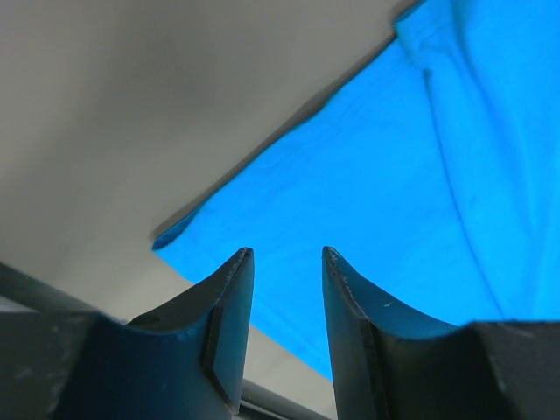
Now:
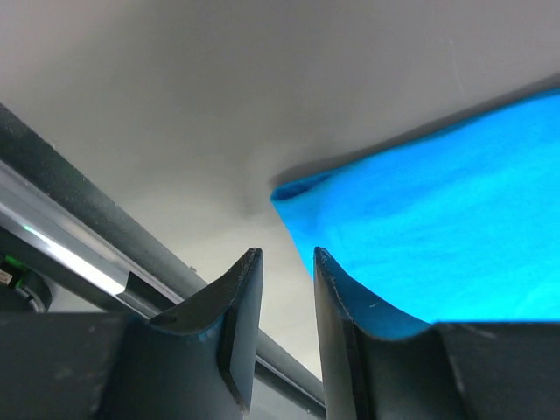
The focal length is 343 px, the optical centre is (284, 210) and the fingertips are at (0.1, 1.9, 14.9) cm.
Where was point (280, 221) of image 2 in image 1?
[165, 264]
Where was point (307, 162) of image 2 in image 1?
[174, 213]
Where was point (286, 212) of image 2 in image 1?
[169, 255]
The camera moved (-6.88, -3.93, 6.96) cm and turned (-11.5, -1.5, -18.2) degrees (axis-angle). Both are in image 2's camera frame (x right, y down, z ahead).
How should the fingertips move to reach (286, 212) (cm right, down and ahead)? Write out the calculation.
In image 1: (169, 255)
Lens distortion: small
With the camera's turn undone = (169, 255) rotated by (11.5, 1.5, 18.2) degrees = (181, 150)
Parallax in x = 181 - 286 = -105 px
Pixels from centre = 181 - 284 = -103 px
Depth = (focal length × move right - pixels from centre × move ahead) / parallax = (343 × (-6.88) - (-103) × 6.96) / (-105) = (-2359.84 - (-716.88)) / (-105) = -1642.96 / (-105) = 15.6 cm
Right of the camera = (x - centre x) × depth / focal length = (286 - 284) × 15.6 / 343 = 0.1 cm
Down from the camera = (y - centre y) × depth / focal length = (212 - 210) × 15.6 / 343 = 0.1 cm
Offset = (right, down, depth) - fingertips = (0.1, 0.1, 15.6) - (0.1, 1.9, 14.9) = (0.0, -1.8, 0.7) cm
Between the fingers? no
